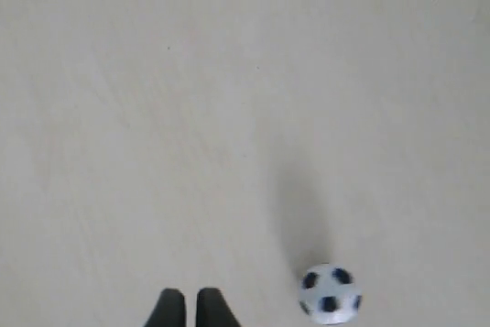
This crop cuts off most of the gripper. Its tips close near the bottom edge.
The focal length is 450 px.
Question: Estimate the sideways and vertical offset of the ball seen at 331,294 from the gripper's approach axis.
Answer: Right by 8.2 centimeters; down by 7.3 centimeters

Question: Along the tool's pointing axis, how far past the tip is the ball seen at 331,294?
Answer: 12.9 centimeters

